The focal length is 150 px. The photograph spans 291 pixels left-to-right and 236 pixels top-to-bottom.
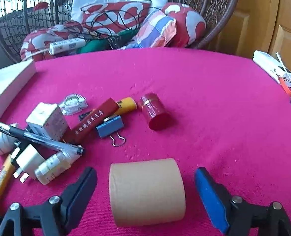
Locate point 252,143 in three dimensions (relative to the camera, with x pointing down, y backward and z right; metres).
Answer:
(0.031, -0.166, 0.144)

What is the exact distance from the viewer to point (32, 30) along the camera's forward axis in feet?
1.679

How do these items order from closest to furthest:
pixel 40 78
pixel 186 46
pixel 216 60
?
pixel 40 78 → pixel 216 60 → pixel 186 46

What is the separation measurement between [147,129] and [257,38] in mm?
539

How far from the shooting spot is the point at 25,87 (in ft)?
0.925

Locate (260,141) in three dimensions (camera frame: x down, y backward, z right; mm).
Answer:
(30, -167, 159)

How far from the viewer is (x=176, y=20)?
1.152 ft

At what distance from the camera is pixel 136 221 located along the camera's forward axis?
0.084 metres

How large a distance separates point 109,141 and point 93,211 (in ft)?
0.274

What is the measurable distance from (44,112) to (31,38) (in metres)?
0.497

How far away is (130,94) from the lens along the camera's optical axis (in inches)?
9.44

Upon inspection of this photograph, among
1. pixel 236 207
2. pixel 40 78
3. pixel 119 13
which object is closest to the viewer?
pixel 236 207

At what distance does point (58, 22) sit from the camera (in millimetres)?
642

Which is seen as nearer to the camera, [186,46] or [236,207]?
[236,207]

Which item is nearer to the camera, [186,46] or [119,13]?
[186,46]

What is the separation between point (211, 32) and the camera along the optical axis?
377 millimetres

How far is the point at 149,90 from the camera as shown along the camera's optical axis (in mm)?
248

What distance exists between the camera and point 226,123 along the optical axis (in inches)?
7.58

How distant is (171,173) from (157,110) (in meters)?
0.089

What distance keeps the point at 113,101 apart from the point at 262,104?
0.260 metres

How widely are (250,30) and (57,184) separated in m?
0.691

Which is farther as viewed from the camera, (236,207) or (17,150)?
(17,150)

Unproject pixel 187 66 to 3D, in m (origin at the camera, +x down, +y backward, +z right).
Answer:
(-0.114, -0.313, 0.091)
